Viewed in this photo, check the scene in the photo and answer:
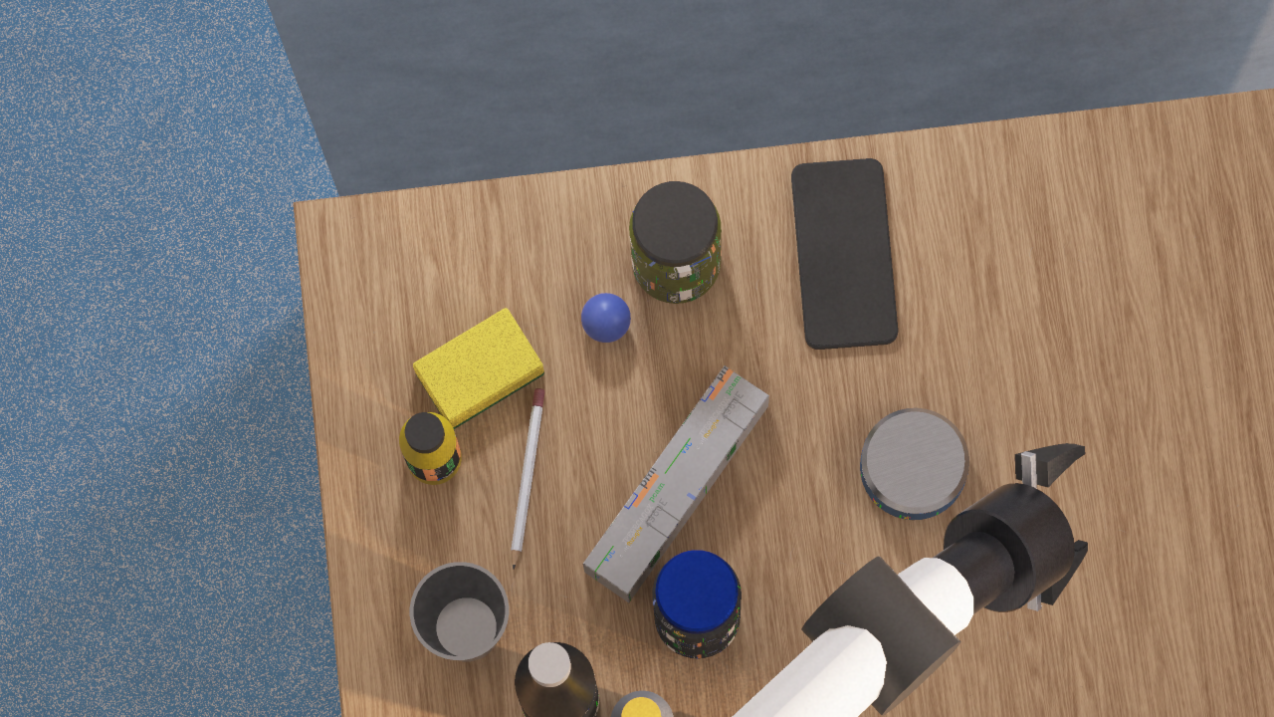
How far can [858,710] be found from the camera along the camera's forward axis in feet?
7.57

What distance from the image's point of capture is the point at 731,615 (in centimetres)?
261.7

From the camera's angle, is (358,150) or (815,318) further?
(358,150)

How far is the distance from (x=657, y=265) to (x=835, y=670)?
49.4 centimetres

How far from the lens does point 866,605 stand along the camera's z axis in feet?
7.63

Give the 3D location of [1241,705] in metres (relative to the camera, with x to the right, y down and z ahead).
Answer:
(0.472, 0.271, 2.700)

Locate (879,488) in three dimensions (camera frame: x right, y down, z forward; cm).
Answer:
(19.0, 10.2, 271.2)

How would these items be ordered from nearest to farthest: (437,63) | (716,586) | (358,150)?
(716,586)
(437,63)
(358,150)

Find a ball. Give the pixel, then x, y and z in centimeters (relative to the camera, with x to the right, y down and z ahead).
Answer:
(605, 318), at (-2.5, -3.2, 274.4)

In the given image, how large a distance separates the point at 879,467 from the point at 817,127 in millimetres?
781

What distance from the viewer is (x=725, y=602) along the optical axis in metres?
2.60

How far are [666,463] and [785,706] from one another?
0.47m

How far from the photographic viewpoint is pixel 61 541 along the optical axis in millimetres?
3672

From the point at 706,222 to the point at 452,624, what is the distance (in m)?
0.38

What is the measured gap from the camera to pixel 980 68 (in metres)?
3.30

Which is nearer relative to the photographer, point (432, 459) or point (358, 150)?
point (432, 459)

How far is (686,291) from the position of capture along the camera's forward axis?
274.6cm

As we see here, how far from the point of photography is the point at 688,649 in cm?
267.3
